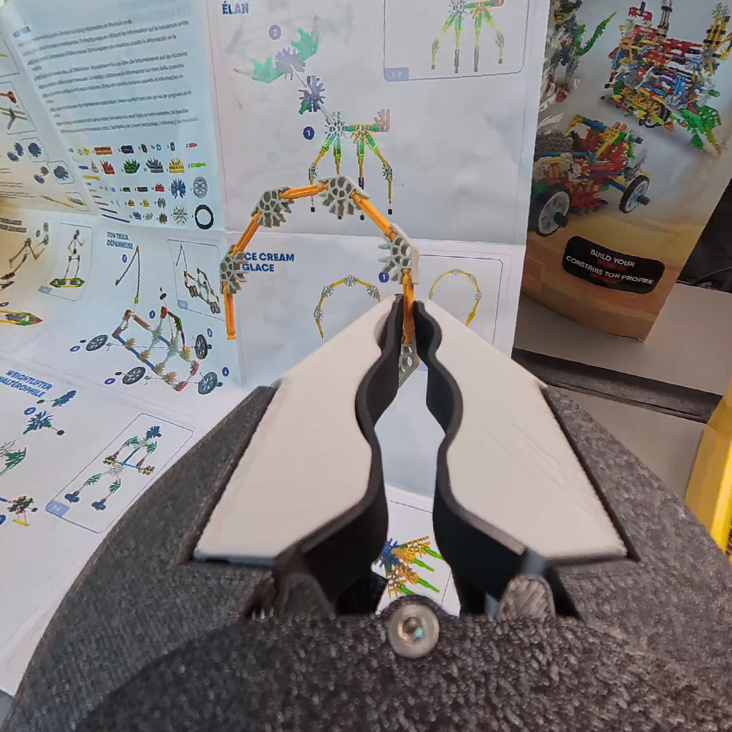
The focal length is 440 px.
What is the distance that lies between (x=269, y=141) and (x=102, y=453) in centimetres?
22.4

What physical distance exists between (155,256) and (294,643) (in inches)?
14.54

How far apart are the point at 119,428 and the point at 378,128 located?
257 mm

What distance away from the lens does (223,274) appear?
0.312 m

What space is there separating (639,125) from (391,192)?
16.4 cm

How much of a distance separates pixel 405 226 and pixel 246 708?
24.2 cm

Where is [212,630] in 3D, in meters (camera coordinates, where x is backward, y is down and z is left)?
(-0.059, 0.032, 0.018)

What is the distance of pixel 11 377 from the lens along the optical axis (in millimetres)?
360

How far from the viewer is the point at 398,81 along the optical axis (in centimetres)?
23.0

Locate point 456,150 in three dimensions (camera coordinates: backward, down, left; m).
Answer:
(-0.230, -0.119, -0.051)

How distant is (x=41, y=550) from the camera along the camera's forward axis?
264 mm

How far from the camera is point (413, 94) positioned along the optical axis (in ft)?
0.752

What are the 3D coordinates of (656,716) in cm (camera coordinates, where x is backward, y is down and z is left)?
(-4.4, 3.6, -3.0)

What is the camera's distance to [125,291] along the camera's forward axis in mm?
397

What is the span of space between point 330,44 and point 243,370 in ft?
0.702

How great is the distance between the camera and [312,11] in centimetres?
23.4

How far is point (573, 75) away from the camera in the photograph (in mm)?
275

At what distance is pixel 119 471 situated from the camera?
11.65 inches
